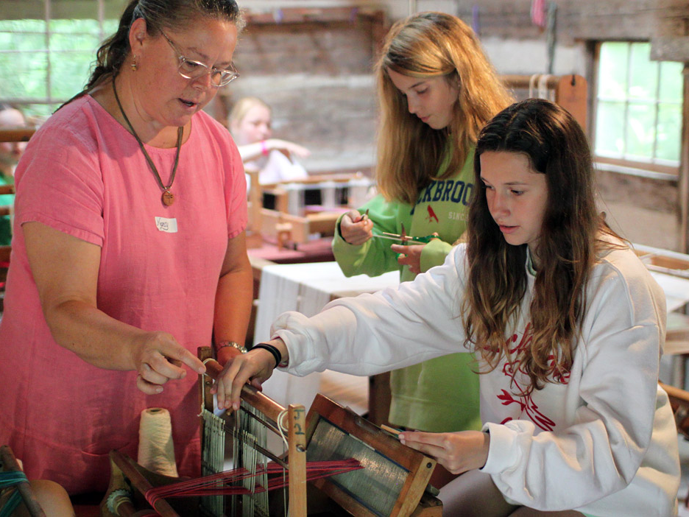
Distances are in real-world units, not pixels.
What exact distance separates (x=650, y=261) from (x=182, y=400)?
6.78ft

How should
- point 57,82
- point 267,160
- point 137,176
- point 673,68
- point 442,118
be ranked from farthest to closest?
1. point 267,160
2. point 57,82
3. point 673,68
4. point 442,118
5. point 137,176

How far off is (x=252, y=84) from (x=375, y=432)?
5.05 metres

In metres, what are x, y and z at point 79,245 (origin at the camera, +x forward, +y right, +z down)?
(1.30, -0.46, -0.02)

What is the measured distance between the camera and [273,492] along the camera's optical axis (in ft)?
4.22

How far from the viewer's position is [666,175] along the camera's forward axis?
3668 mm

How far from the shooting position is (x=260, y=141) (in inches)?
228

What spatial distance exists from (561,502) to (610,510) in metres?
0.23

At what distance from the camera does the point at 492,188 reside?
4.53 ft

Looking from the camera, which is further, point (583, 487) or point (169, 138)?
point (169, 138)

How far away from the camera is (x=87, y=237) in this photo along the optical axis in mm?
1301

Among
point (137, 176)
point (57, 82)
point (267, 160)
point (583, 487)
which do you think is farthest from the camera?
point (267, 160)

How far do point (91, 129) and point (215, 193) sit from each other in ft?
0.89

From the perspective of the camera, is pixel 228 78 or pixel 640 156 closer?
pixel 228 78

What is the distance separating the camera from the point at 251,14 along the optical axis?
5596mm

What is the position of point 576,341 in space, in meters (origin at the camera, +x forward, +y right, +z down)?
(1.32, 0.41, 0.15)

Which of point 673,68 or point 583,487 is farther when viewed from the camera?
point 673,68

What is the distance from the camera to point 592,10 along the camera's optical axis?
3920 mm

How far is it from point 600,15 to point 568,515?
10.6 feet

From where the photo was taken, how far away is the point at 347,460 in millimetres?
1216

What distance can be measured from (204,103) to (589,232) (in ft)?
2.44

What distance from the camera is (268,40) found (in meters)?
5.84

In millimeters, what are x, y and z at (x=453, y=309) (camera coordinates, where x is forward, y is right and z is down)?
(1567, 227, 107)
